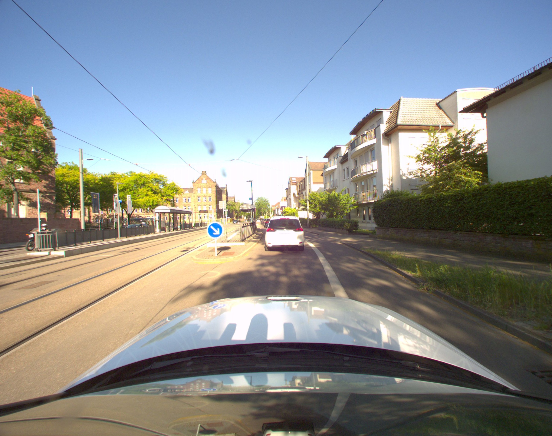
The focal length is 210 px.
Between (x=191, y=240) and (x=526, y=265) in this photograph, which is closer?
(x=526, y=265)

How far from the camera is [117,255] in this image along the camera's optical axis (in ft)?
32.9

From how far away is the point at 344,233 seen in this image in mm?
17413

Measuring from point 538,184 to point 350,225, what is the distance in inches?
460

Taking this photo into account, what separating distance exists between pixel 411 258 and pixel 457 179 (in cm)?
761

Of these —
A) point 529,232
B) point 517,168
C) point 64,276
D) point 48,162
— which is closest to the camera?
point 529,232

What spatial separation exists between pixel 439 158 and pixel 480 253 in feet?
28.2

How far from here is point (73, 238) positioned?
12400 millimetres

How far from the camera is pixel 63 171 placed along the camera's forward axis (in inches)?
1699

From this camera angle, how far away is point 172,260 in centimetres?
821

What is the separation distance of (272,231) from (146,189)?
45.1 m

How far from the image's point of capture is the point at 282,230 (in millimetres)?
8879

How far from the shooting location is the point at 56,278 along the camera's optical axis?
6.04 m

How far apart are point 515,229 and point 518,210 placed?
1.83 feet

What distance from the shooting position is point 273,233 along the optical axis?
9010mm

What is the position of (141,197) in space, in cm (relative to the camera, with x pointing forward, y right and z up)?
(4660, -3112, 425)

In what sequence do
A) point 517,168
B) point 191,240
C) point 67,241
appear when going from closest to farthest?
point 517,168
point 67,241
point 191,240

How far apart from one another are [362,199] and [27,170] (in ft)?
139

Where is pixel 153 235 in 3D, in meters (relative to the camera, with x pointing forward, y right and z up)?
(19.99, -12.24, -1.76)

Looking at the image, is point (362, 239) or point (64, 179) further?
point (64, 179)

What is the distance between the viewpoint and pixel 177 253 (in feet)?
32.5

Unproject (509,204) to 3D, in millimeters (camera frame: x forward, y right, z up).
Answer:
(6016, 6675, 359)

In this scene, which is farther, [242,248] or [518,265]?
[242,248]
